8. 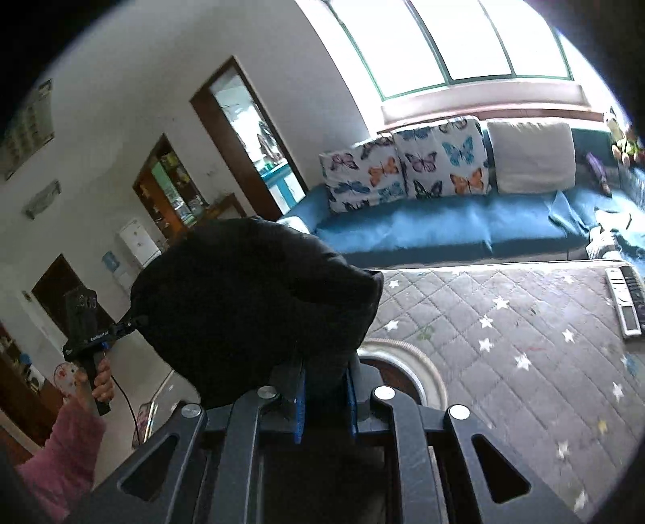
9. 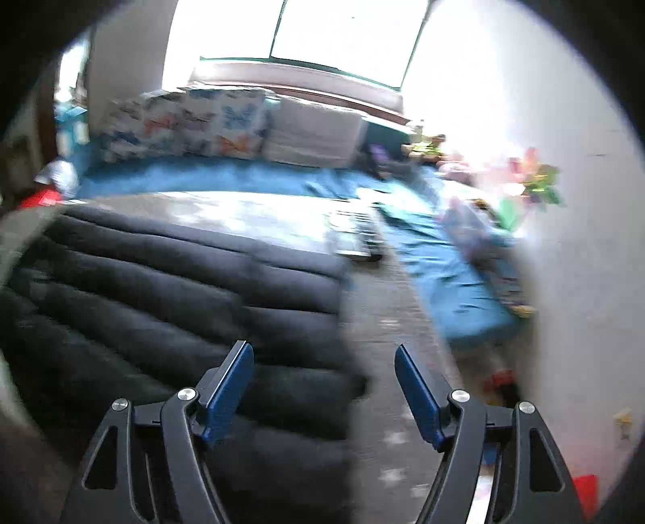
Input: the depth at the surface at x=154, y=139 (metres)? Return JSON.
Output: {"value_m": 1.17}
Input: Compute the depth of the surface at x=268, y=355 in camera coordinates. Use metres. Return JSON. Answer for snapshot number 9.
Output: {"value_m": 0.15}
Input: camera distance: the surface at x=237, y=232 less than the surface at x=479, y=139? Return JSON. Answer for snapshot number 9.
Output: {"value": true}
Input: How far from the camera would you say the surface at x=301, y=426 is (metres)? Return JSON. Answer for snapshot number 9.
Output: {"value_m": 0.12}
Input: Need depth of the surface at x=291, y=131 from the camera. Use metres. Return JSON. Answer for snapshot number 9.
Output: {"value_m": 1.39}
